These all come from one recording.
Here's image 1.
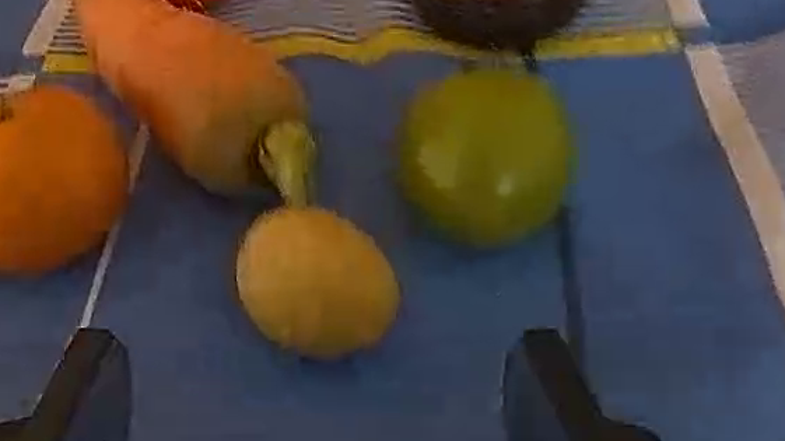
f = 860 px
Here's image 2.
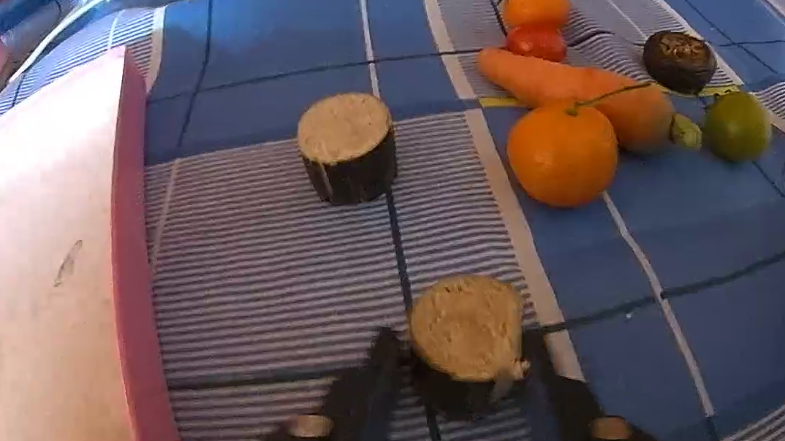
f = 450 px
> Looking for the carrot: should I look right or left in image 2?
right
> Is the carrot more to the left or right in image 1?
left
